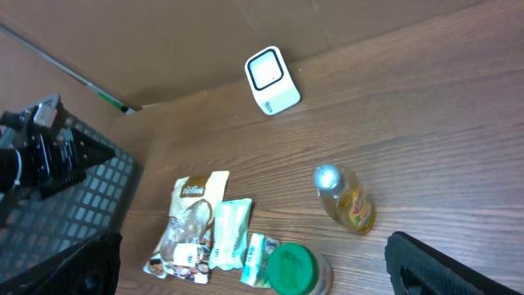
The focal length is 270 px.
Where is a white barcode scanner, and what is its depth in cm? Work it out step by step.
Position in the image: (275, 93)
Edges: (257, 53), (283, 110)
Apparent size = sqrt((283 - 257)**2 + (110 - 53)**2) = 63 px
True size ~ 13.9 cm
Depth = focal length * true size / apparent size = 270 * 13.9 / 63 = 59.6 cm
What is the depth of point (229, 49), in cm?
68.1
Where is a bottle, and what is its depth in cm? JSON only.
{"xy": [346, 200], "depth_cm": 30.5}
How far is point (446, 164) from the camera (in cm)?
37.9
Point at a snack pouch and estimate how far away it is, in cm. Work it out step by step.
Position in the image: (232, 218)
Edges: (226, 270), (234, 200)
Apparent size = sqrt((234 - 226)**2 + (270 - 200)**2) = 70 px
True size ~ 12.4 cm
Depth = focal length * true size / apparent size = 270 * 12.4 / 70 = 47.8 cm
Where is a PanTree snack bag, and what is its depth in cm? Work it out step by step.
Position in the image: (178, 259)
Edges: (175, 276), (195, 176)
Apparent size = sqrt((195 - 175)**2 + (276 - 176)**2) = 102 px
True size ~ 21.0 cm
Depth = focal length * true size / apparent size = 270 * 21.0 / 102 = 55.6 cm
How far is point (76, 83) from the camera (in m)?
1.006
